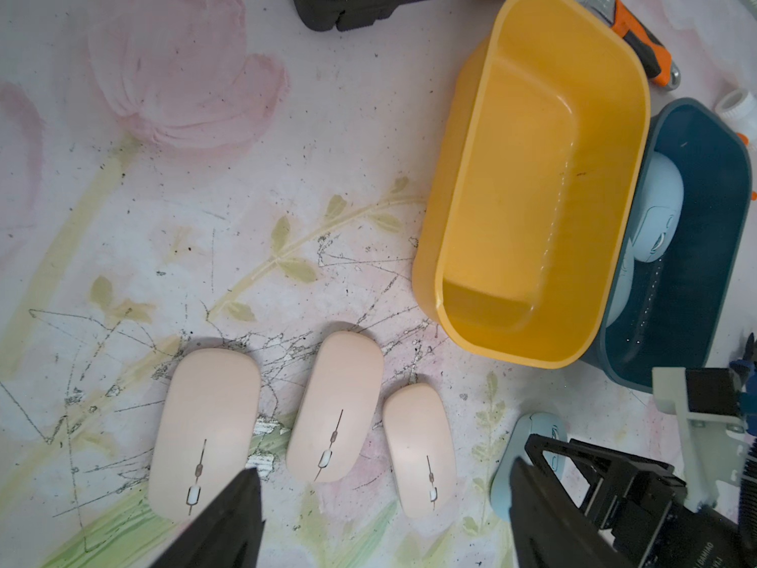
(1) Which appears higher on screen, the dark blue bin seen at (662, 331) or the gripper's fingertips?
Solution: In the picture, the dark blue bin seen at (662, 331) appears higher than the gripper's fingertips.
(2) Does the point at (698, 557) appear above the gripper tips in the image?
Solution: No.
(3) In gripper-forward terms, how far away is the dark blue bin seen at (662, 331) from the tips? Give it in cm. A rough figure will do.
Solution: 26 cm in the pointing direction.
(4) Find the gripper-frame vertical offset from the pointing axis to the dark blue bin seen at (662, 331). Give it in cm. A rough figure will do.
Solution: Shift 12 cm down.
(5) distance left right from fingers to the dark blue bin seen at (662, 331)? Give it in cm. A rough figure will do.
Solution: Just about 31 cm to the right.
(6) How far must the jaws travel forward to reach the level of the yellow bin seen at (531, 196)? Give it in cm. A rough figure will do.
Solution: 26 cm ahead.
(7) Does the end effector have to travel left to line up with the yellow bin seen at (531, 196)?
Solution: no
